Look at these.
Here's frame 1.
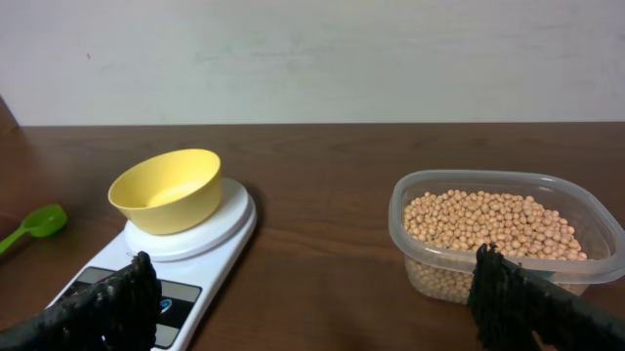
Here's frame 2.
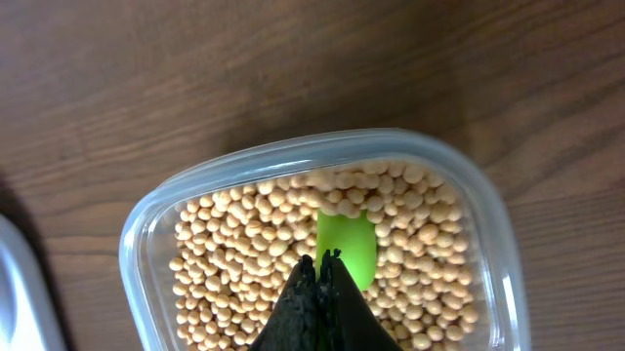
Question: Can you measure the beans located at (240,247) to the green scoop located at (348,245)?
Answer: 2.1 inches

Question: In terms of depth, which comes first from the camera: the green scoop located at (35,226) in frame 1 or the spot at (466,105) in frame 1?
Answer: The green scoop located at (35,226) in frame 1

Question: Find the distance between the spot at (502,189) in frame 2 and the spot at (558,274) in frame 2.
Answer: 2.1 inches

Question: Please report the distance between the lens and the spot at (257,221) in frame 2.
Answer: 5.6 inches

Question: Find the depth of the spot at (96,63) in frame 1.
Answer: 27.1 inches

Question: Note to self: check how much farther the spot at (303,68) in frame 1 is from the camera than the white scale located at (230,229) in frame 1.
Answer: 9.9 inches

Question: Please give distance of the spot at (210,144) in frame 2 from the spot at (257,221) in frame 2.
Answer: 3.3 inches

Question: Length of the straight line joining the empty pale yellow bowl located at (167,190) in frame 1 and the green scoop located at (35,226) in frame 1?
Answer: 7.3 inches

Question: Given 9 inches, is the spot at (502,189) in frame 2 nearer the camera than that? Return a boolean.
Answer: True

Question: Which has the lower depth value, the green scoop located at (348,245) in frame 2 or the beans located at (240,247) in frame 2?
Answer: The green scoop

